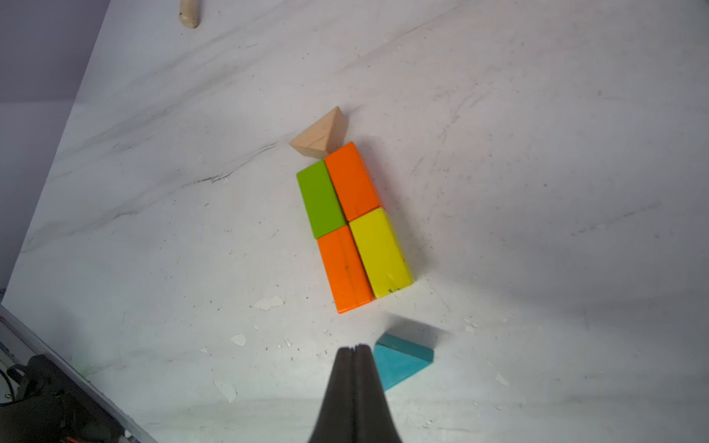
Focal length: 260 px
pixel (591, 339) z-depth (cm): 17.5
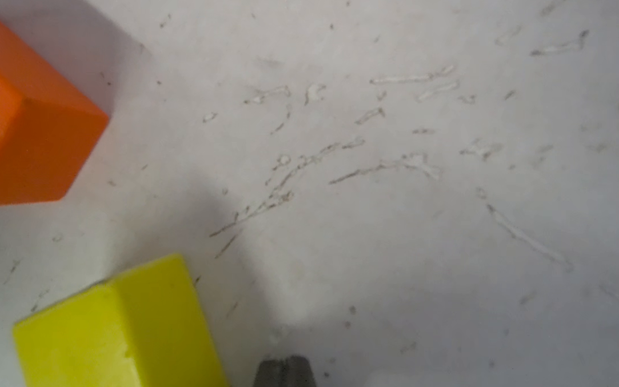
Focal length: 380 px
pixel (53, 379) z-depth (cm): 8.1
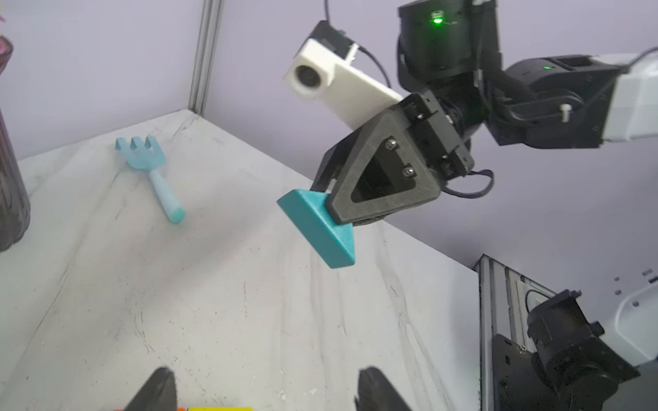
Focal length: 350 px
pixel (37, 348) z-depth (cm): 30.3
